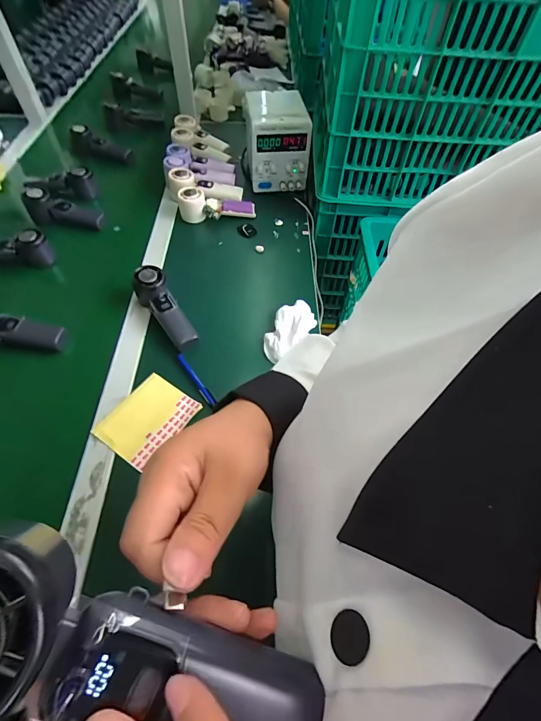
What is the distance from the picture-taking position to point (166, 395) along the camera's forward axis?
20.55 inches

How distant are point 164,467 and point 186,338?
1.307 ft

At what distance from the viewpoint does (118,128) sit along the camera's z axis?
102.9cm

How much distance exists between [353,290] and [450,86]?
0.379 meters

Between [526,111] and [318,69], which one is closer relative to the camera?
[526,111]

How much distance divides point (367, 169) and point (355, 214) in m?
0.091

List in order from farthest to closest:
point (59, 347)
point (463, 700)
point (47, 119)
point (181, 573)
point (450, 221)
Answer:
1. point (47, 119)
2. point (59, 347)
3. point (450, 221)
4. point (181, 573)
5. point (463, 700)

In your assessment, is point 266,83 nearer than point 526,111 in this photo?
No

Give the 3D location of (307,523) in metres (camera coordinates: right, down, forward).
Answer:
(0.019, 0.085, 0.180)

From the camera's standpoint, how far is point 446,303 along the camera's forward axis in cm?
17.1

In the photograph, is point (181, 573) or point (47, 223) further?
point (47, 223)

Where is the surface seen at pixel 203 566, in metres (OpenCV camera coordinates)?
(-0.029, 0.088, 0.147)

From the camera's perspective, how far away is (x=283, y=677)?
0.479ft

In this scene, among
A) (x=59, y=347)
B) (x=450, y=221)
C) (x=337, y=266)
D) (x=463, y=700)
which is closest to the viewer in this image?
(x=463, y=700)

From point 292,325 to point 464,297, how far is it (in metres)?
0.414

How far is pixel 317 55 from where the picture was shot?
0.886m

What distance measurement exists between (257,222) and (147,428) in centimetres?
50.1

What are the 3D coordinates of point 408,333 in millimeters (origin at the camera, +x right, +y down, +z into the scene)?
(71, -14, 179)

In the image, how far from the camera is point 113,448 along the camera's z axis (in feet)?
1.537

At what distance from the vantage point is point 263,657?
0.492 ft

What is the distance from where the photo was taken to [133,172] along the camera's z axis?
3.033 ft

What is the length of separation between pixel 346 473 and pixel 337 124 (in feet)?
2.144

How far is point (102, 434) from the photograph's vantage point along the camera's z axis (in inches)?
18.72
